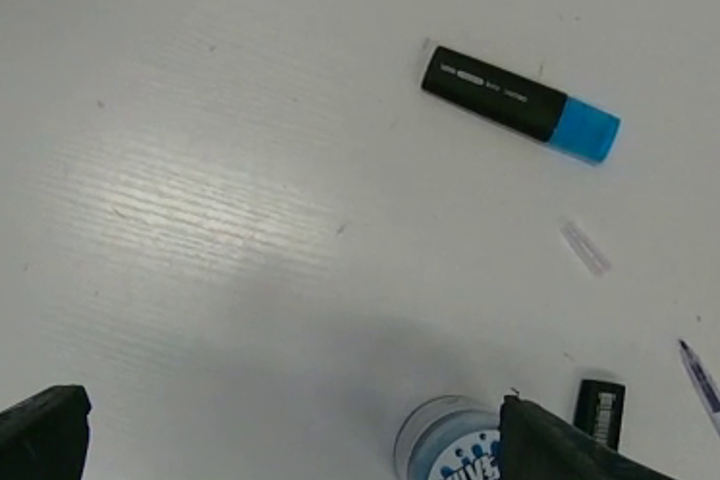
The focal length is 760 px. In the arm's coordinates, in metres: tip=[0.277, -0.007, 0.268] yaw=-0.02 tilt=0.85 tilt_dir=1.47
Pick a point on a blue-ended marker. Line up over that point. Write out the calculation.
Blue-ended marker: pixel (514, 101)
Where the gripper would land: (265, 340)
Offset right in the image: about 0.128 m
Offset up in the image: about 0.126 m
Image right, in the arm's axes = (cos(yaw), sin(yaw)) = (cos(-0.02), sin(-0.02)) = (1.000, -0.020)
Image up, in the arm's axes = (-sin(yaw), cos(yaw)) = (0.020, 1.000)
Move = offset right * image right + offset up * image up = 0.128 * (1.000, -0.020) + 0.126 * (0.020, 1.000) = (0.131, 0.123) m
New position = tip + move = (0.277, -0.007) + (0.131, 0.123) = (0.408, 0.116) m
Distance to move = sqrt(0.131^2 + 0.123^2) = 0.180 m
Already lined up (within 0.02 m)? 0.180 >= 0.02, so no
